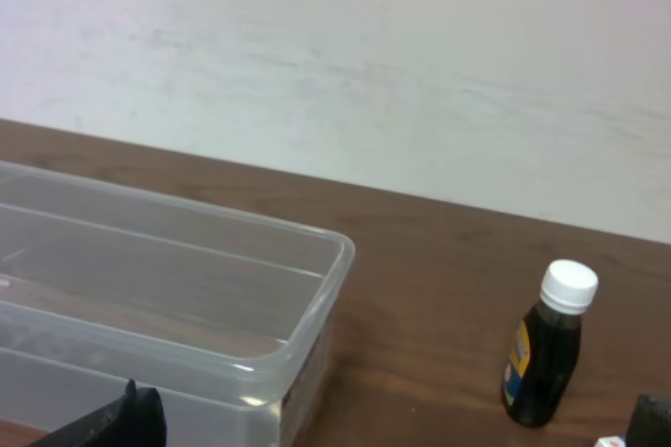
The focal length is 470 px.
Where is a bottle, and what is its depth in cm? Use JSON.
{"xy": [545, 349], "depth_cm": 28.7}
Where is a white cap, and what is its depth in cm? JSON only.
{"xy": [570, 281], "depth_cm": 27.0}
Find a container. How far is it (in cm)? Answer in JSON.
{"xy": [112, 282], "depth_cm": 35.1}
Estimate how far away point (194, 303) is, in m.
0.347
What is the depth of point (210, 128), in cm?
60.7
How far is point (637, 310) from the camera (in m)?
0.458
